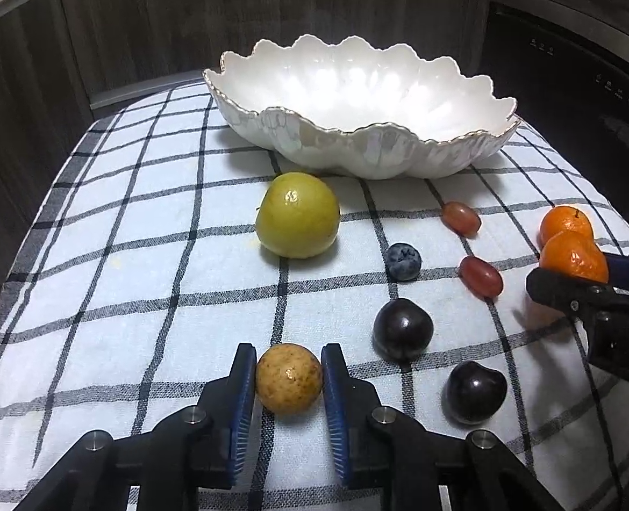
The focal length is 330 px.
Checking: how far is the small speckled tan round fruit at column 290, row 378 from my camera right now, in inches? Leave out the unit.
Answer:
4.2
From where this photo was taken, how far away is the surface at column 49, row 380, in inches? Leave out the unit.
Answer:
4.9
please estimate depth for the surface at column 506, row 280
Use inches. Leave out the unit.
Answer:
7.3
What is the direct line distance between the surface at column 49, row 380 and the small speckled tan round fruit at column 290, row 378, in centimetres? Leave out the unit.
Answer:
13.6
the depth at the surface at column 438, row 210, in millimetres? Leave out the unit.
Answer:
230
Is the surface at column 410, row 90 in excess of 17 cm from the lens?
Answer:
yep
